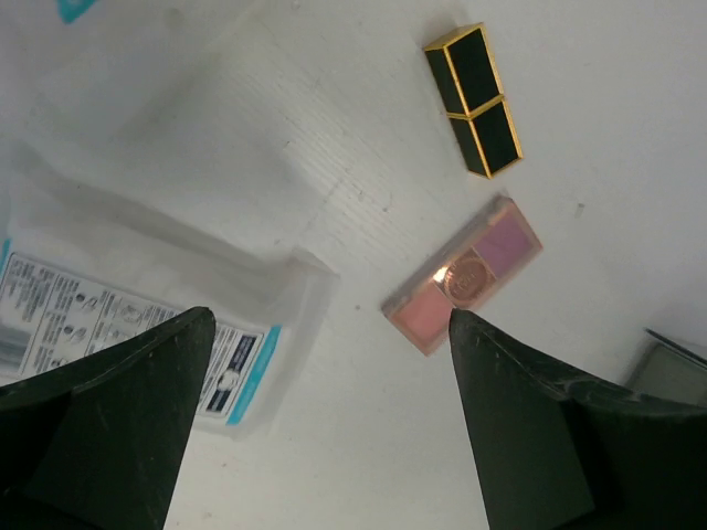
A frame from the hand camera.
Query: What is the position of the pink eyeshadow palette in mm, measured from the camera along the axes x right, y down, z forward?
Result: [96, -16, 272]
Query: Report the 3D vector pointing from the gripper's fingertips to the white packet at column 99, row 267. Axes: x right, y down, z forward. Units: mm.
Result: [-104, -17, 43]
